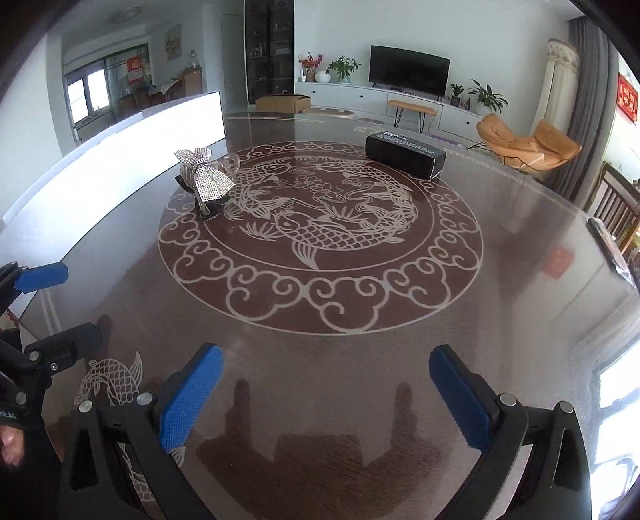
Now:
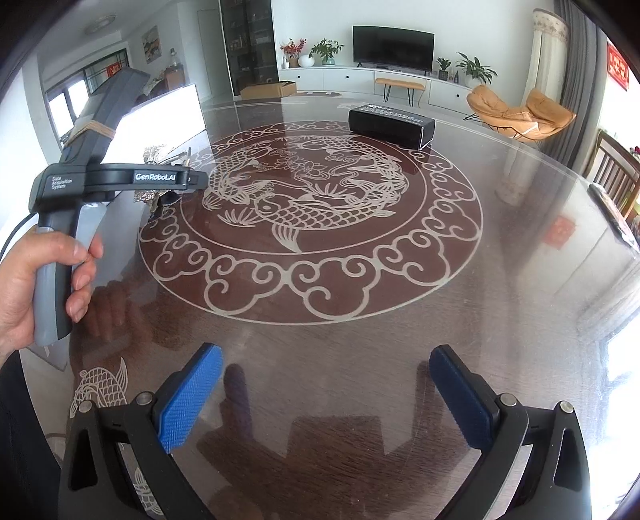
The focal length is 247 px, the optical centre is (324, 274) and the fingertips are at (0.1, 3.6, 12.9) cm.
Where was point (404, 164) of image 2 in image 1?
[414, 193]
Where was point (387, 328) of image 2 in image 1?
[392, 342]
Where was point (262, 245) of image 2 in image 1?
[282, 260]
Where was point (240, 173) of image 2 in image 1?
[261, 188]
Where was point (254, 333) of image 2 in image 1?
[273, 340]
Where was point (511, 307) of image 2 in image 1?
[505, 333]
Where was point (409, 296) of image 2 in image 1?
[413, 316]
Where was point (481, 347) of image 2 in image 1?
[474, 365]
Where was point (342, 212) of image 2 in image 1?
[357, 235]
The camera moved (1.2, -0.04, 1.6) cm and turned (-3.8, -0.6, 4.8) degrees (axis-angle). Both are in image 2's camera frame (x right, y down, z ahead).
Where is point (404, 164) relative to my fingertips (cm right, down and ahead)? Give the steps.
Same point in image 1: (414, 193)
Lens distortion: too large to triangulate
Depth by eye ~ 23.4 cm
Right of the camera ~ 8.5 cm
Down from the camera ~ -11.8 cm
From the fingertips = (right, down, depth) - fingertips = (8.5, -11.8, 23.4) - (0.1, 3.6, 12.9) = (8.4, -15.4, 10.5) cm
Between the fingers? no
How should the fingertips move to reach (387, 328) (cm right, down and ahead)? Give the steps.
Same point in image 1: (392, 342)
Lens distortion: too large to triangulate
Depth by eye ~ 12.6 cm
Right of the camera = (x - centre x) * depth / focal length = (387 - 324) * 12.6 / 247 = 3.2 cm
Down from the camera = (y - centre y) * depth / focal length = (328 - 274) * 12.6 / 247 = 2.8 cm
From the fingertips = (right, down, depth) - fingertips = (3.2, 2.8, 12.6) - (0.1, 3.6, 12.9) = (3.1, -0.8, -0.3) cm
Between the fingers? maybe
